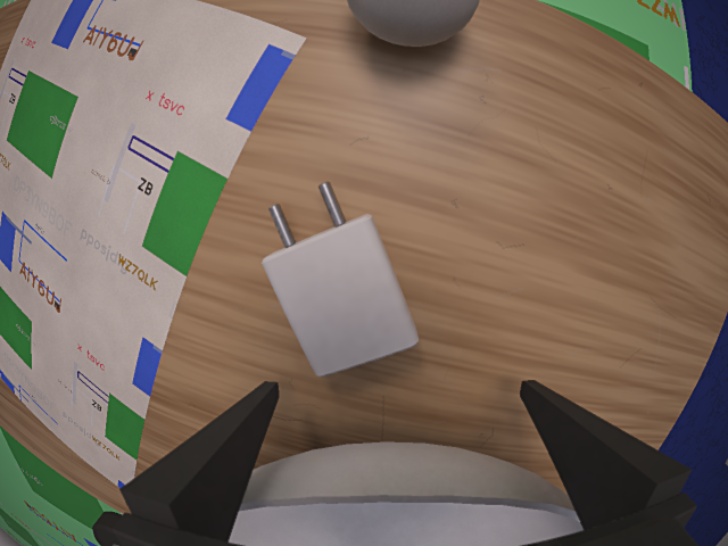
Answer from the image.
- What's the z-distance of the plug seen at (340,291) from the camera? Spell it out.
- Four inches.
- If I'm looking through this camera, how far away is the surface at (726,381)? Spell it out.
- Forty-three inches.
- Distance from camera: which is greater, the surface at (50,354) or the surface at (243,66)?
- The surface at (50,354).
